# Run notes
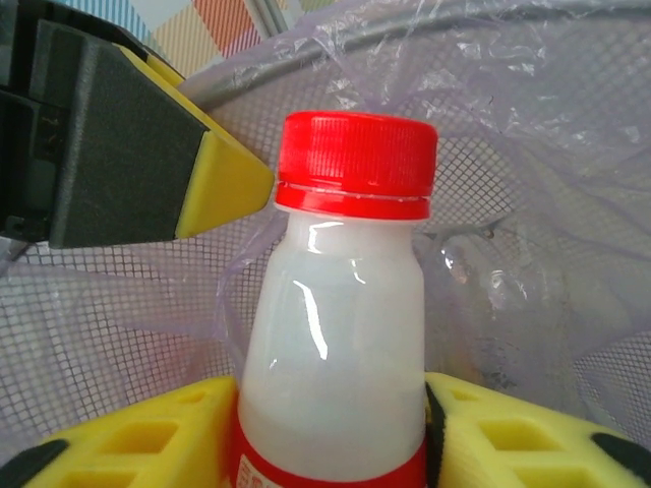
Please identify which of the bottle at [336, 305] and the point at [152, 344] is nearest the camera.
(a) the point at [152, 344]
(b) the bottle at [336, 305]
b

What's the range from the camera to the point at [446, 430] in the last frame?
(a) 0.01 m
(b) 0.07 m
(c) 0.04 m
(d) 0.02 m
b

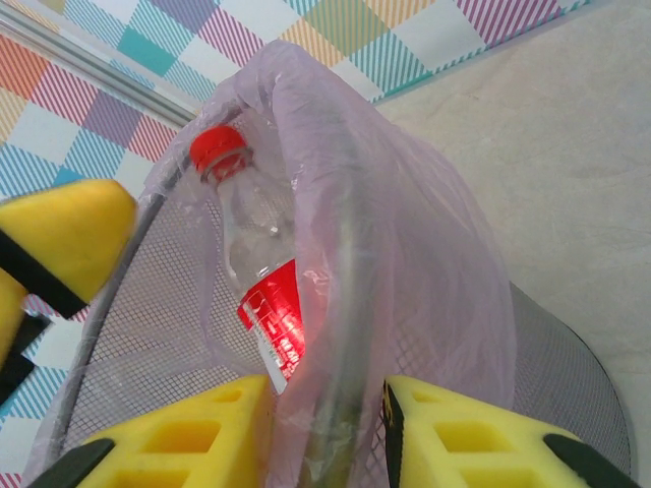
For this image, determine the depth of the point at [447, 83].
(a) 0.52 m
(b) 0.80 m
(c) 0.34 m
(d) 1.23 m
a

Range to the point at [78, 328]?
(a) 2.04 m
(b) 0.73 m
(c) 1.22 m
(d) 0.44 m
b

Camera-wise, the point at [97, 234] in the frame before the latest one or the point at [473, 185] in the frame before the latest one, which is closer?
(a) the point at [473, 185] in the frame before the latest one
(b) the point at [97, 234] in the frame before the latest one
b

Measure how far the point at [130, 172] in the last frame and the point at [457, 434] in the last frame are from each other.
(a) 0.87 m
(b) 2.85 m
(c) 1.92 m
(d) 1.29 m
a

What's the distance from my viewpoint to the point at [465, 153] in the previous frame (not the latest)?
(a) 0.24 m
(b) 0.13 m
b

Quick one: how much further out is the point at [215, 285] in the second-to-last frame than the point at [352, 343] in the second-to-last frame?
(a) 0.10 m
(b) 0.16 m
a

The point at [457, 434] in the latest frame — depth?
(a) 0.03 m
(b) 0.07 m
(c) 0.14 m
b

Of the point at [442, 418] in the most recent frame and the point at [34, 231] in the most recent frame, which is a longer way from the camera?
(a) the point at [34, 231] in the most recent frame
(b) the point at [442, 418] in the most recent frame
a

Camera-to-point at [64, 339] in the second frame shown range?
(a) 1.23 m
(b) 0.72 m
b

